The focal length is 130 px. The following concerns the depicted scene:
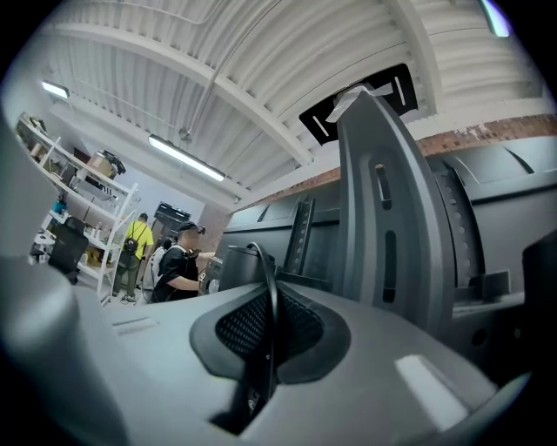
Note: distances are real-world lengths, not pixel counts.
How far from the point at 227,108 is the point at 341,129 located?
1536 millimetres

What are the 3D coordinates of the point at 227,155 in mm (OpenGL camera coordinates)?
(-731, 951, -1719)

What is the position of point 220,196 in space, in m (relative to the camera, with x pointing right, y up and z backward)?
(-1.163, 0.503, -2.511)

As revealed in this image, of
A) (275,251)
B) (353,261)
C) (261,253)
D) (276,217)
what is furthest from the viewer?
(276,217)

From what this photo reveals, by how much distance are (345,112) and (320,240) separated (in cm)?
19.2

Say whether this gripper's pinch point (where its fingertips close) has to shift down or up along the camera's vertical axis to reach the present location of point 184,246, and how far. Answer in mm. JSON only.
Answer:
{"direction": "down", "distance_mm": 179}

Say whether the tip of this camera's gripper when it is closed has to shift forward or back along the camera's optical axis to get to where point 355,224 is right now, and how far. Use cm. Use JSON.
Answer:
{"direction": "back", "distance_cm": 2.2}

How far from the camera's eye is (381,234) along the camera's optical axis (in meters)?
0.069

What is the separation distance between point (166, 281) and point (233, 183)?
1.954 m

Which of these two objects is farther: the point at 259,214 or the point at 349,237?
the point at 259,214

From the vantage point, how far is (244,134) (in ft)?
4.469

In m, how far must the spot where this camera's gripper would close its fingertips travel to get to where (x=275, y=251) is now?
0.159

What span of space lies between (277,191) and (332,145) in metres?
0.840

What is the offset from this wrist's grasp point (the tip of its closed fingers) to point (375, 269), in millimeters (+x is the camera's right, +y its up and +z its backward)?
(64, 25, 42)

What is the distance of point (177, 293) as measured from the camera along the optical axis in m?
0.782

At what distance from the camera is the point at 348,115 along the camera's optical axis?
0.129 meters

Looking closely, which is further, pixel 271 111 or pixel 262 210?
pixel 271 111

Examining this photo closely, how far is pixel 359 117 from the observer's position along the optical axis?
115mm

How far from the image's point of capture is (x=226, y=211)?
2740mm

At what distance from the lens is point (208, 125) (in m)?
1.265

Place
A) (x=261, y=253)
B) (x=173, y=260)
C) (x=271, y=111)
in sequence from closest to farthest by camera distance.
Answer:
(x=261, y=253) < (x=173, y=260) < (x=271, y=111)

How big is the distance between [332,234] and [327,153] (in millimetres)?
1417

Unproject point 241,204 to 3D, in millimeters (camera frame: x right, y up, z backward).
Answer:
(-696, 323, -2430)

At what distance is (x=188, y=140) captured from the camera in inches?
42.36

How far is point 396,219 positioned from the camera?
0.207 ft

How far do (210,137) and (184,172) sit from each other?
3.476 feet

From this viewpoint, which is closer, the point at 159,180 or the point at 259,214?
the point at 259,214
